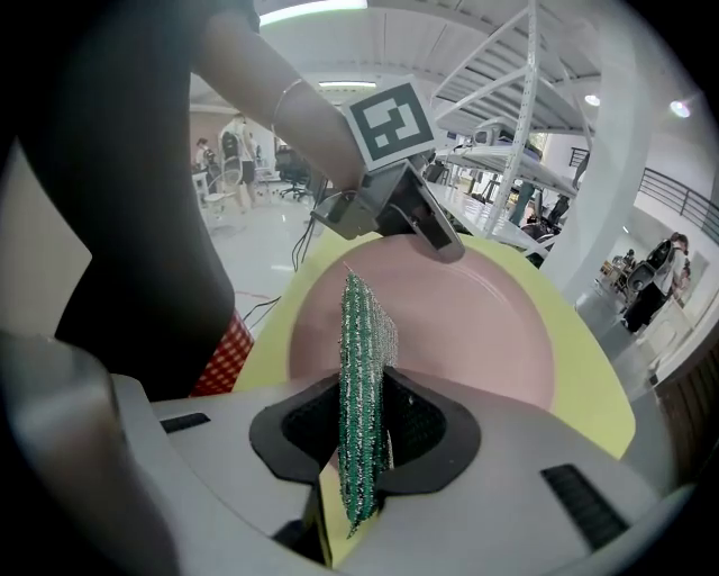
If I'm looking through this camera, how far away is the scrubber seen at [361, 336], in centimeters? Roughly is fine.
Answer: around 9 centimeters
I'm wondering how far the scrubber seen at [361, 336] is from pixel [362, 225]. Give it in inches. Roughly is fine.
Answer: around 5 inches
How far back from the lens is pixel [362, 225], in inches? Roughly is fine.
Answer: around 7 inches
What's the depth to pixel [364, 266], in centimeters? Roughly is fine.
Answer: around 18 centimeters
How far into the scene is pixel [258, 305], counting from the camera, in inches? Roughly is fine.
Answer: around 40 inches
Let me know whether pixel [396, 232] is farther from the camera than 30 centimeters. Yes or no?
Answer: no
